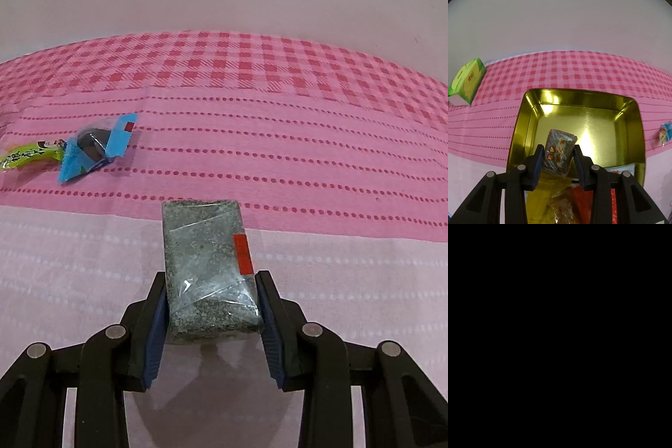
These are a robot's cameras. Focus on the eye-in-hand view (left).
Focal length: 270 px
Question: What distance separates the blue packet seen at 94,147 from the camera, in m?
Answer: 0.155 m

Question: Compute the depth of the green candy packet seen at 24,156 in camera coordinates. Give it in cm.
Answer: 15.2 cm

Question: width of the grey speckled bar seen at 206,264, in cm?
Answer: 3.6 cm

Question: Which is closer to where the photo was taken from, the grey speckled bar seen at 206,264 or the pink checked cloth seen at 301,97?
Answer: the grey speckled bar

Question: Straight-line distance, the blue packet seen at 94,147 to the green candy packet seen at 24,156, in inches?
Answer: 2.3 in

